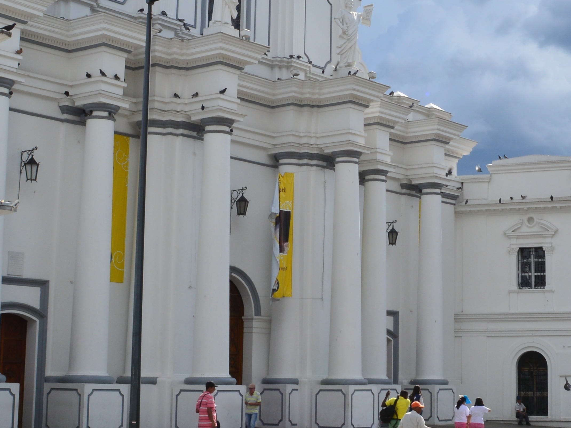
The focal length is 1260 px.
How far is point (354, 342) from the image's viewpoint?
28.7 meters

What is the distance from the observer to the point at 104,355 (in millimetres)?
24758

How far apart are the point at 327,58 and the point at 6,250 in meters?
11.9

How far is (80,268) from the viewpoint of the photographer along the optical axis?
24.8 metres

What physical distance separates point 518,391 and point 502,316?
219 cm

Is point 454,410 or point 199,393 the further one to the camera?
point 454,410

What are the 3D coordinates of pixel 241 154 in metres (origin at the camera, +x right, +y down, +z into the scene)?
(-0.99, -1.35, 28.82)

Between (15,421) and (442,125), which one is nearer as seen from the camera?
(15,421)

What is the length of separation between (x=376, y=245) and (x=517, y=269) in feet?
24.6

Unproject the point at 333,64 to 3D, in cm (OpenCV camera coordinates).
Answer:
(126, -392, 3317)

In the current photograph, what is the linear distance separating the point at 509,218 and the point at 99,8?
49.3 feet

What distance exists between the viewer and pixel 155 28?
27.0 m

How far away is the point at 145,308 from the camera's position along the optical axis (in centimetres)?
2574

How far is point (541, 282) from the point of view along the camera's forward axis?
36089mm

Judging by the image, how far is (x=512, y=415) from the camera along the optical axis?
116 feet

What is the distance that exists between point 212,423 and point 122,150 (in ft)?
28.1

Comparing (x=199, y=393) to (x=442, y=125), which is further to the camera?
(x=442, y=125)

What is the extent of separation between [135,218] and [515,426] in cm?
1429

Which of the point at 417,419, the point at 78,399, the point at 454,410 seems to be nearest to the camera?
the point at 417,419

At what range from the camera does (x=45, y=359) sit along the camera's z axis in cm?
2492

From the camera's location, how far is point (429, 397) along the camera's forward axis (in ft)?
108

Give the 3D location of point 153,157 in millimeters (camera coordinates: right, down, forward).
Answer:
(-2716, -1173, 26585)

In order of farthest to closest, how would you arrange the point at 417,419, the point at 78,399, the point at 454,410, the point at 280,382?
the point at 454,410 > the point at 280,382 > the point at 78,399 > the point at 417,419
